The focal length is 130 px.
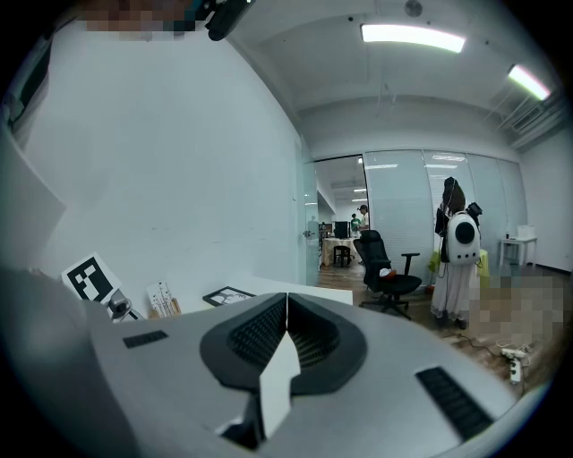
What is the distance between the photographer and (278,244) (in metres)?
1.185

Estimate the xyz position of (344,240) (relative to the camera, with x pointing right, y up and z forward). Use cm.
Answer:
(133.0, -30.6, 307.3)

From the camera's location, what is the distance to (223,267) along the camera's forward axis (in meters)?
0.625

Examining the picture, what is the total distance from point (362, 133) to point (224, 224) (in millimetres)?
2598

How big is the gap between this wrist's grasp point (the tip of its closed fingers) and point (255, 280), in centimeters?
73.5

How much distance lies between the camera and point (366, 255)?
157.2cm

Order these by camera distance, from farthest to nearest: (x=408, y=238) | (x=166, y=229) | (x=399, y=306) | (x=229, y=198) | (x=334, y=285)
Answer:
(x=334, y=285)
(x=408, y=238)
(x=399, y=306)
(x=229, y=198)
(x=166, y=229)

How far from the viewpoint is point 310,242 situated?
1792mm

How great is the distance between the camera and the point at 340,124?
79.95 inches

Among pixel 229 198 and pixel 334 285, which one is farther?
pixel 334 285

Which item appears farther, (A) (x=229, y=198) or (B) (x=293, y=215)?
(B) (x=293, y=215)

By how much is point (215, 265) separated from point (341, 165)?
8.875 feet

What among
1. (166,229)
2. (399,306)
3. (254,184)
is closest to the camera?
(166,229)

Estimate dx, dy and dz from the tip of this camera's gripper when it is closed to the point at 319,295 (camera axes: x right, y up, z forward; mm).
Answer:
(150, -266, 476)

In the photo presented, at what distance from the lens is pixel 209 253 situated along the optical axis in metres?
0.555

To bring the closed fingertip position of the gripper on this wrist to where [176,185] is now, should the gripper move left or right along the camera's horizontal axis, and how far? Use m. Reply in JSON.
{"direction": "left", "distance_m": 0.423}

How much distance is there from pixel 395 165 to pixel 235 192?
2.406 metres

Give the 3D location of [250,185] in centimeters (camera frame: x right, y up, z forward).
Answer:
(-24.9, 27.4, 84.4)

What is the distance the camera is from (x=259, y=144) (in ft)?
3.063

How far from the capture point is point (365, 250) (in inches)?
64.11

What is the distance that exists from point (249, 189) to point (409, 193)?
2.301m

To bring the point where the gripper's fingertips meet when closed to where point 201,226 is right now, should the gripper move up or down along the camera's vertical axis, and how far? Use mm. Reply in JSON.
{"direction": "up", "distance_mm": 56}

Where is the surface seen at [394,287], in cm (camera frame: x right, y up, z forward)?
(103.0, -58.6, 105.0)

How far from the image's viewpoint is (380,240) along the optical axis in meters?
1.679

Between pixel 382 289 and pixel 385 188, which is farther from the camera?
pixel 385 188

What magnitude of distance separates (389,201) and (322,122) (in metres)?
1.870

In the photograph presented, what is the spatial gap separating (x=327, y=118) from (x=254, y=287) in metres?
2.950
